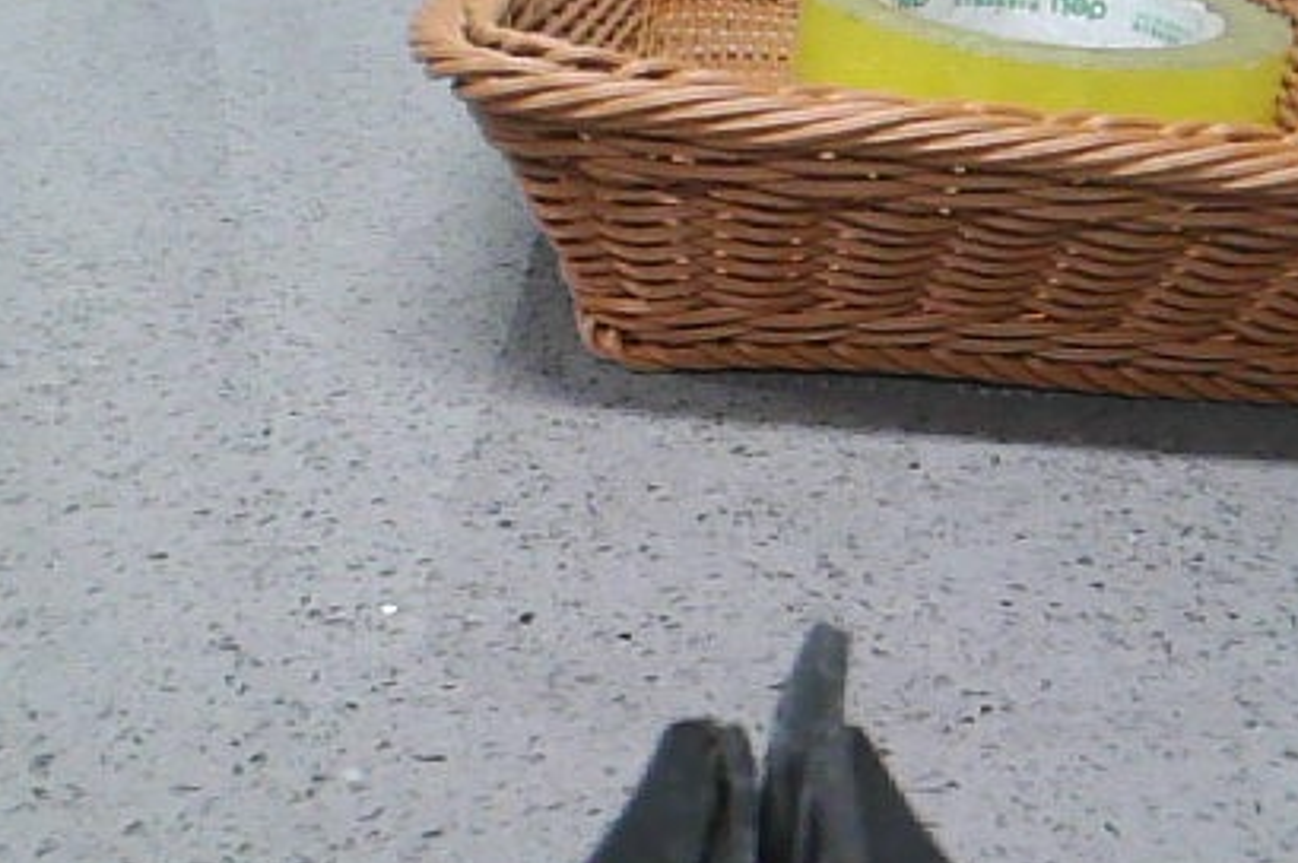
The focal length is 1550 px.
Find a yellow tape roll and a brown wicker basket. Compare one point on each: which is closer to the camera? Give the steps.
Yellow tape roll: at (1128, 20), depth ≈ 38.6 cm
Brown wicker basket: at (737, 217), depth ≈ 28.1 cm
Compare the depths: 28.1 < 38.6
Answer: brown wicker basket
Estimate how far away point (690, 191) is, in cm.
27.6
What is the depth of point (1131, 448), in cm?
30.9
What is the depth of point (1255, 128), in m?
0.272
